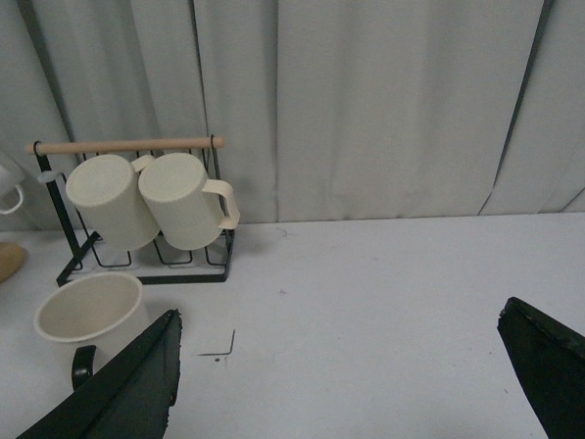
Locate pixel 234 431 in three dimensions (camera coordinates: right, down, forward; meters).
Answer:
(-0.051, 0.188, 0.341)

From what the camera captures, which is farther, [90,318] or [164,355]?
[90,318]

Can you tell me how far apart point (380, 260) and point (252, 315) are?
0.665 feet

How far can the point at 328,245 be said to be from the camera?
1.933 feet

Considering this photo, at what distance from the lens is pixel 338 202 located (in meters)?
0.623

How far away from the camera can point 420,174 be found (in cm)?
59.4

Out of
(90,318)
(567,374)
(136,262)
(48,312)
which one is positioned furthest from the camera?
(136,262)

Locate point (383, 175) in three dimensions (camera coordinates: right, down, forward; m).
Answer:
(0.138, -0.066, 0.594)

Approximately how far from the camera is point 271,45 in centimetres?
48.2

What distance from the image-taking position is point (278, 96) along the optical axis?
1.679 feet

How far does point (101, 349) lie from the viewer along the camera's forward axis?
1.057 feet

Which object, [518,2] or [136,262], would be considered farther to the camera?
[136,262]

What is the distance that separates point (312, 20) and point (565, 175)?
462mm

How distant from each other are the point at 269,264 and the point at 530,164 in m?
0.419

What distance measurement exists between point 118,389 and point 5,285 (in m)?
0.583

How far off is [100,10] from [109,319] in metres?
0.360

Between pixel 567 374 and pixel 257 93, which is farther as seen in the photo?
pixel 257 93

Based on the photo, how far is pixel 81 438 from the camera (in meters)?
0.061

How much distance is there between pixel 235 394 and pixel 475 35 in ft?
1.620

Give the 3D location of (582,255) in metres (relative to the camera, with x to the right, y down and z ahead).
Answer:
(0.415, 0.051, 0.552)

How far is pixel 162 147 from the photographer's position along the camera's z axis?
48.2 centimetres

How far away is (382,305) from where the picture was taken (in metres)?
0.475

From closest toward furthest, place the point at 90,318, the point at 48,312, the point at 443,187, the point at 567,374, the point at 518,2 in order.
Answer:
the point at 567,374 → the point at 48,312 → the point at 90,318 → the point at 518,2 → the point at 443,187
